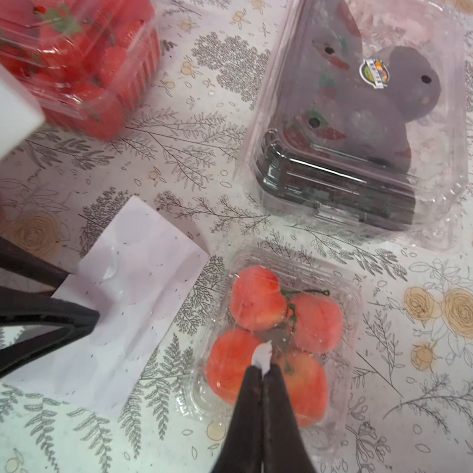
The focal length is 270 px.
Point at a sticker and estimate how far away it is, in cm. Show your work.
Position in the image: (375, 74)
Opposite edges: (361, 63), (387, 81)
Span in pixels = √((387 - 361)² + (81 - 63)²) = 32 px
Real span ≈ 2.4 cm
Distance = focal length · real span / span in pixels = 270 · 2.4 / 32 = 20.2 cm
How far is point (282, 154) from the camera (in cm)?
16.5
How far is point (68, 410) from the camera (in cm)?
17.8
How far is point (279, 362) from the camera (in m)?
0.168
